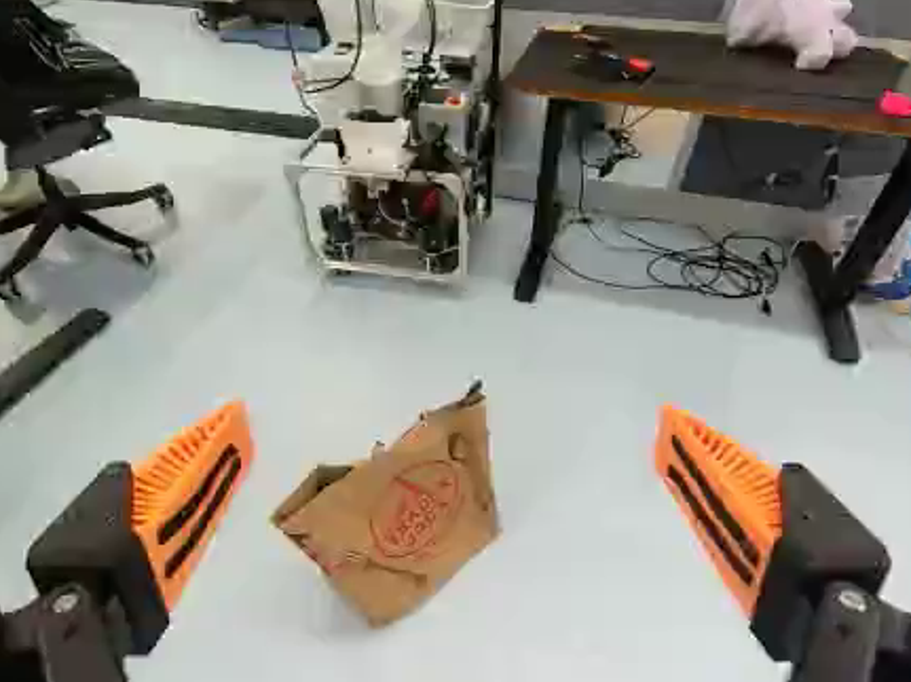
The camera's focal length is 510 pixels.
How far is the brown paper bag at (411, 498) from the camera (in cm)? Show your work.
Physical size ≈ 33.4 cm
Edge pixels: (326, 576), (487, 430)
Size in pixels = √((487 - 326)² + (576 - 430)²) = 217 px
Distance from the camera = focal length × physical size / size in pixels = 510 × 33.4 / 217 = 78.5 cm
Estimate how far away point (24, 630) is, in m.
0.103
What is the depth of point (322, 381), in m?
1.295
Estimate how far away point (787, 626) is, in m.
0.112
